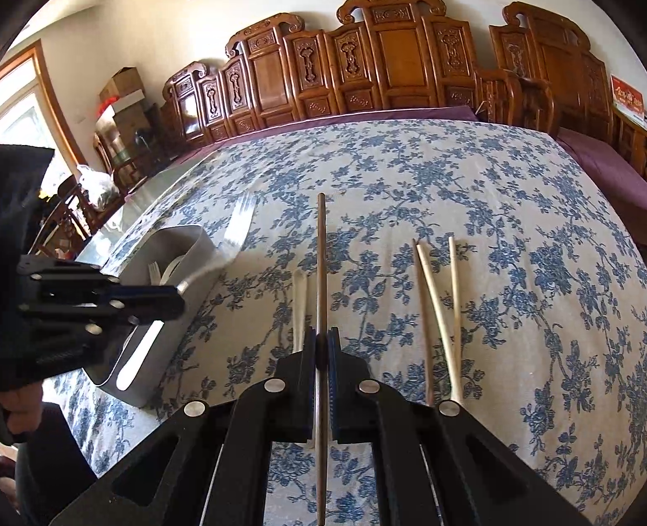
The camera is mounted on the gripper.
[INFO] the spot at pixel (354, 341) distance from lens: 18.5 cm
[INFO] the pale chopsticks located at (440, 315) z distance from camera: 17.2 cm
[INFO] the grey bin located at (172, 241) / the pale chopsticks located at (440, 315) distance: 33.0 cm
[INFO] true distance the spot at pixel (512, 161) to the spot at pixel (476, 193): 14.8 cm
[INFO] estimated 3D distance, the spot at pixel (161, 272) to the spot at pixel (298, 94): 122.6 cm
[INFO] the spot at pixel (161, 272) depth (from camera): 31.0 cm
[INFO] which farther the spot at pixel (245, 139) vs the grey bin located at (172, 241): the spot at pixel (245, 139)
